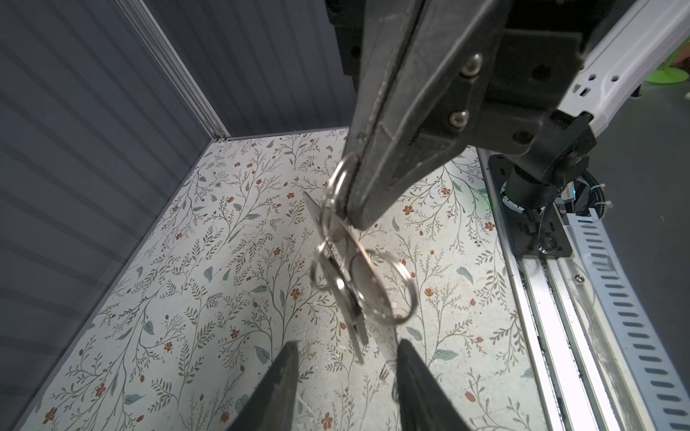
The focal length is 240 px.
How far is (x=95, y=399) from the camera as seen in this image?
36.2cm

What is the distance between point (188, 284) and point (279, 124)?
19.08 inches

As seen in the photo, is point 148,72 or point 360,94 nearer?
point 360,94

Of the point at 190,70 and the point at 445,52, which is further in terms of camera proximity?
the point at 190,70

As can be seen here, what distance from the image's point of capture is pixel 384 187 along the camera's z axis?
0.08m

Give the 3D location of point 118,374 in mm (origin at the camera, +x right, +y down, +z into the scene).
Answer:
(-354, 231, 377)

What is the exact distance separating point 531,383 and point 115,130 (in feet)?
2.69

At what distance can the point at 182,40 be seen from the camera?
1.946 ft

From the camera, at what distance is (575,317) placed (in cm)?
29.8

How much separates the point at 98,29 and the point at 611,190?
976 millimetres

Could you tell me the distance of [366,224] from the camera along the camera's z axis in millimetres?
83

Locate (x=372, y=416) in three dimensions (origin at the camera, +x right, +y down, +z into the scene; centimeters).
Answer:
(3.2, 22.0, 28.3)

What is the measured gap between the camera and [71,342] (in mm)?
446

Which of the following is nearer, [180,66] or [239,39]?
[239,39]

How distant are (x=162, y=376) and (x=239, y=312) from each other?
0.430 ft

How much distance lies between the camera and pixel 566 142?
27.1 centimetres

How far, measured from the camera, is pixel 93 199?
1.583ft

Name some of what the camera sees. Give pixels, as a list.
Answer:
- top ring (336, 179)
- wider ring (413, 295)
- flat silver key (347, 291)
